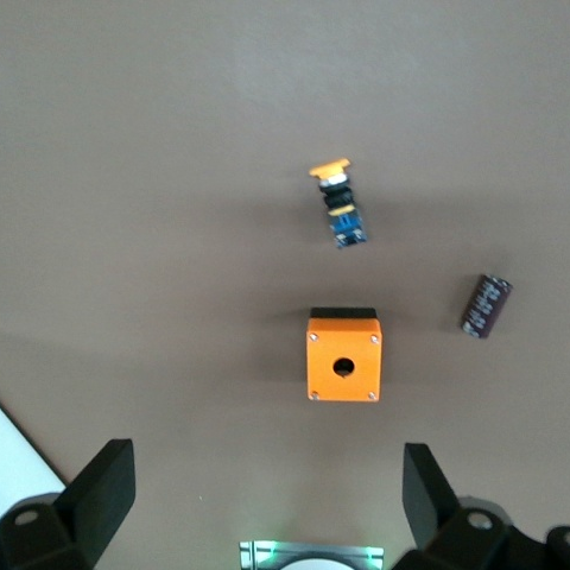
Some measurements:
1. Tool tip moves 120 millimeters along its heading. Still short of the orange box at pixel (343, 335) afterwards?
yep
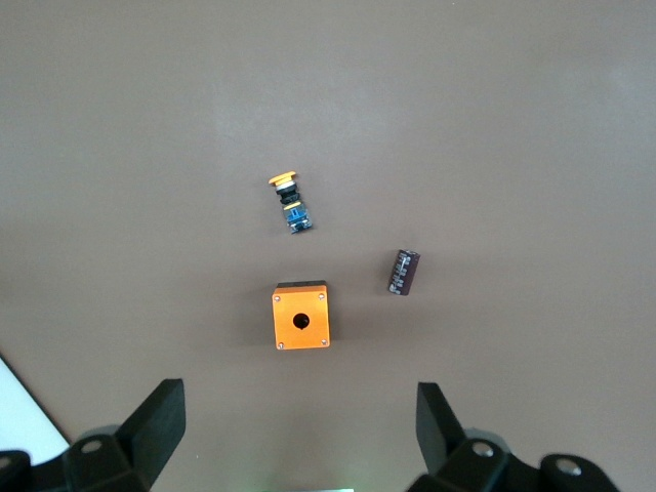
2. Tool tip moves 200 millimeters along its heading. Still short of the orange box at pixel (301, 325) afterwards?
yep
